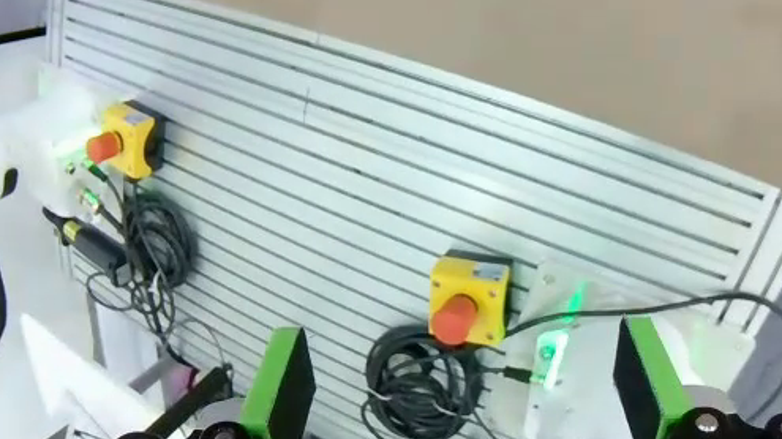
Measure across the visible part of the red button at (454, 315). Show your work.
Real size ≈ 5.1 cm
Endpoints: (442, 342), (465, 295)
Size in the image = √((465 - 442)² + (342 - 295)²) = 52 px
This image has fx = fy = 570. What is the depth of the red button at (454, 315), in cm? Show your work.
Depth = focal length × real size / size in the image = 570 × 5.1 / 52 = 55.9 cm
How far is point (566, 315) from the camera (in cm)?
54.6
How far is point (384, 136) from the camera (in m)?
0.593
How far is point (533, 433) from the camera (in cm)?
61.8
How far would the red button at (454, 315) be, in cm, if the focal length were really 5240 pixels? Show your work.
Depth = focal length × real size / size in the image = 5240 × 5.1 / 52 = 513.9 cm
